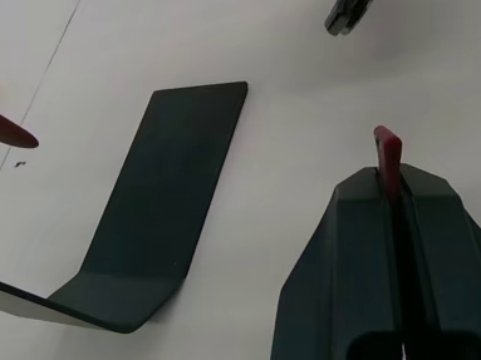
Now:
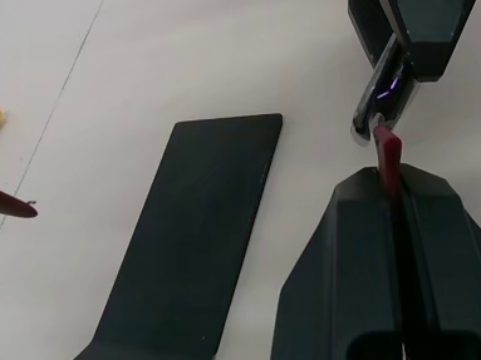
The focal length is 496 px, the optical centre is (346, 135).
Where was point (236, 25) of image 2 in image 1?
[210, 6]
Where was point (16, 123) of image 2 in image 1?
[5, 95]
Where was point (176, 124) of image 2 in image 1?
[154, 93]
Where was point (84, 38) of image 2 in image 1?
[70, 17]
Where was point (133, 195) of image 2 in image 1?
[114, 155]
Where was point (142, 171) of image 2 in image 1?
[123, 134]
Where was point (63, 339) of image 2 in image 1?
[50, 277]
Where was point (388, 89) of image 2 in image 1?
moved
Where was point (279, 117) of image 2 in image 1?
[245, 84]
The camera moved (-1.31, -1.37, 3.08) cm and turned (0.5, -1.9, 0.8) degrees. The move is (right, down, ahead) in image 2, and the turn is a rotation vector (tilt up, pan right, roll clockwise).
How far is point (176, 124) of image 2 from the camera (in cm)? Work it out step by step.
Same point in image 1: (154, 93)
Lens distortion: small
Corrected for the turn = (154, 93) rotated by (-0.5, 1.9, -0.8) degrees = (172, 100)
Disparity in y = 100 − 124 = -24 px
Pixels from centre = 100 − 135 = -35 px
Depth = (focal length × move down − pixels from centre × move ahead) ÷ disparity = (496 × (-1.37) − (-35) × 3.08) ÷ (-24) = (-679.52 − (-107.8)) ÷ (-24) = -571.72 ÷ (-24) = 23.8 cm
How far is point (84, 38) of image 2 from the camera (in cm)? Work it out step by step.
Same point in image 1: (70, 17)
Lens distortion: small
Corrected for the turn = (70, 17) rotated by (-0.5, 1.9, -0.8) degrees = (90, 27)
Disparity in y = 27 − 38 = -11 px
Pixels from centre = 27 − 135 = -108 px
Depth = (focal length × move down − pixels from centre × move ahead) ÷ disparity = (496 × (-1.37) − (-108) × 3.08) ÷ (-11) = (-679.52 − (-332.64)) ÷ (-11) = -346.88 ÷ (-11) = 31.5 cm
